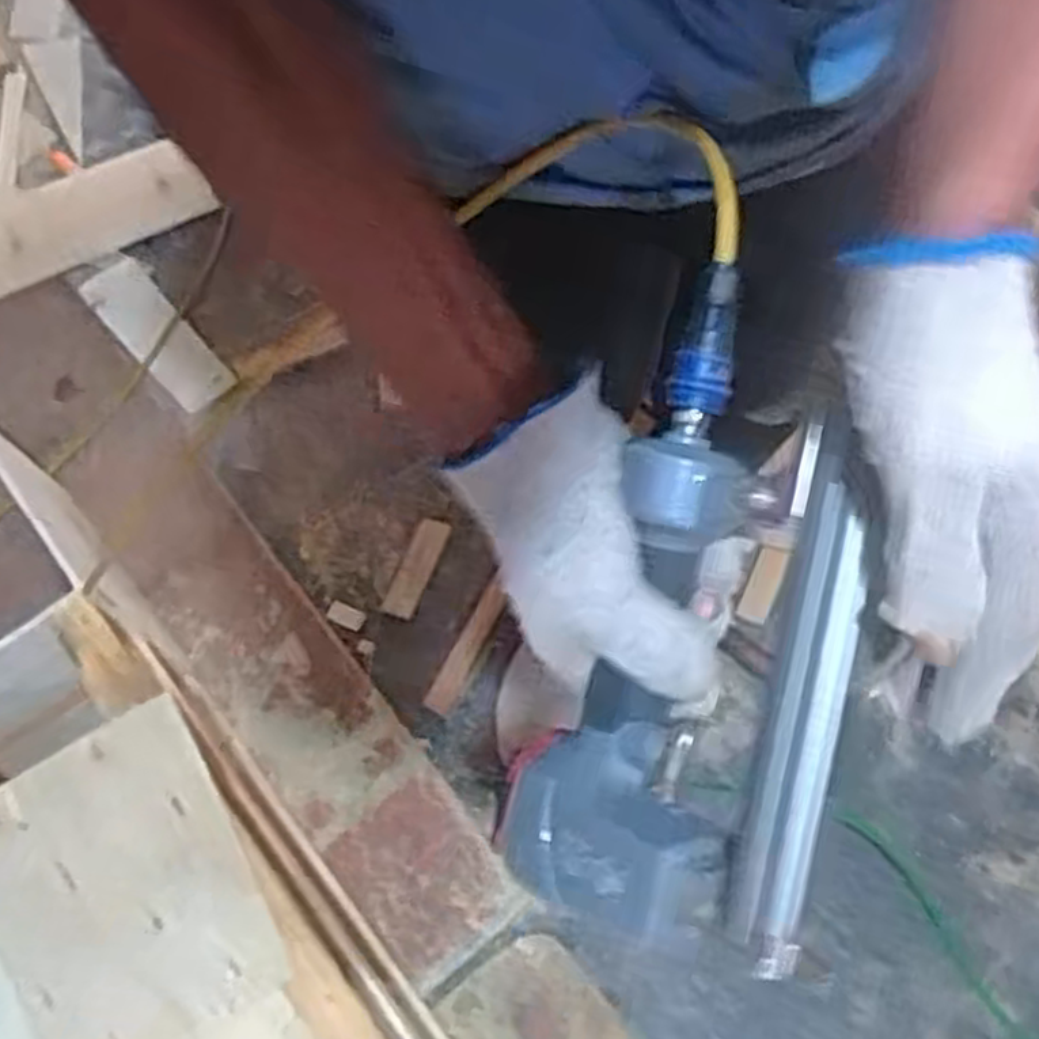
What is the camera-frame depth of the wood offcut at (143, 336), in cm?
139.2
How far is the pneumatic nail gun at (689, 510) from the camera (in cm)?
40.5
